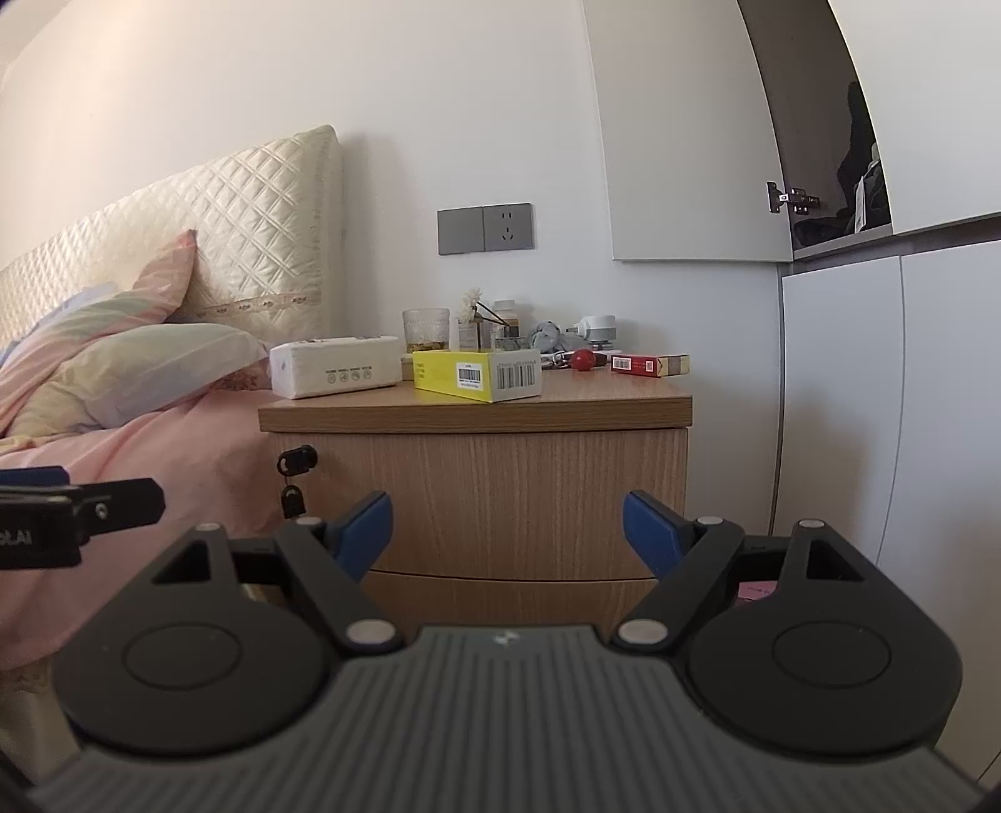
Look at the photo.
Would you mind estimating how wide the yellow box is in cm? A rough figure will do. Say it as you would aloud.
four centimetres
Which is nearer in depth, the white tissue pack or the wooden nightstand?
the wooden nightstand
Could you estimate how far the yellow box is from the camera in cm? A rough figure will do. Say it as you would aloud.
thirty-seven centimetres
